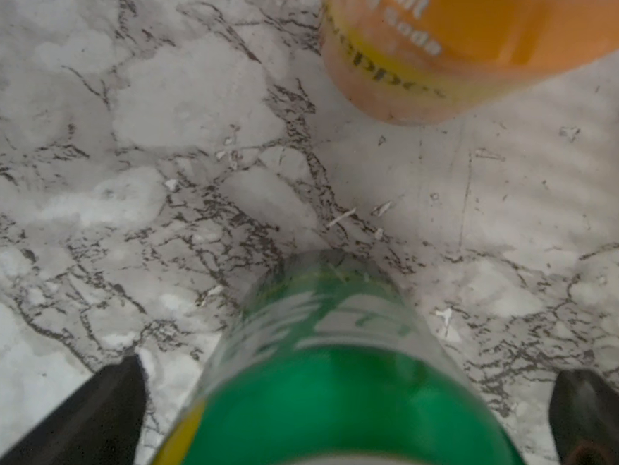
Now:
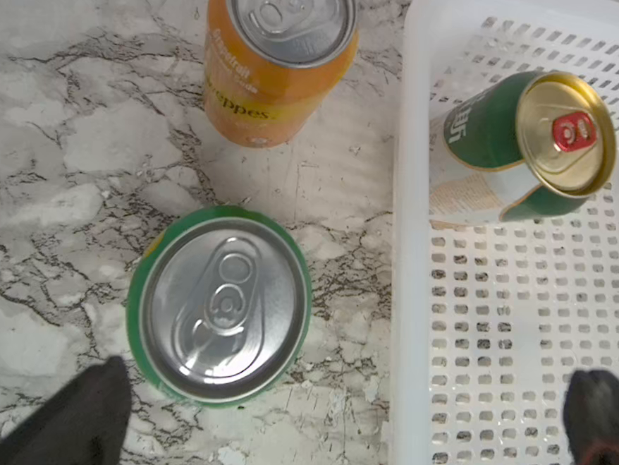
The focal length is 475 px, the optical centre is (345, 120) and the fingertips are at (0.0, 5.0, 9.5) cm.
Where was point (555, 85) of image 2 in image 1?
out of view
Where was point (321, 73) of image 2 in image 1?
[611, 13]
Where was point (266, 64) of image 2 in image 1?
out of view
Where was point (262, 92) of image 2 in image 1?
[450, 53]
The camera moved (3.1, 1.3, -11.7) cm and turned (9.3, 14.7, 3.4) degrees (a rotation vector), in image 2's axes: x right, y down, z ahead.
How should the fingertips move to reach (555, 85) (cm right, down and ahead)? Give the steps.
Same point in image 1: out of view, so can't triangulate
Estimated depth: about 21.4 cm
Right of the camera = (x - centre x) * depth / focal length = (555 - 345) * 21.4 / 475 = 9.5 cm
Down from the camera = (y - centre y) * depth / focal length = (85 - 120) * 21.4 / 475 = -1.6 cm
Offset = (right, down, depth) - fingertips = (9.5, -1.6, 21.4) - (0.0, 5.0, 9.5) = (9.5, -6.6, 11.9) cm
Between the fingers? no
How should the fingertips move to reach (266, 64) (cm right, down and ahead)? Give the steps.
Same point in image 1: out of view, so can't triangulate
Estimated depth: about 18.4 cm
Right of the camera: about -3.0 cm
Down from the camera: about -2.0 cm
Offset = (right, down, depth) - fingertips = (-3.0, -2.0, 18.4) - (0.0, 5.0, 9.5) = (-3.0, -7.0, 8.9) cm
Between the fingers? no
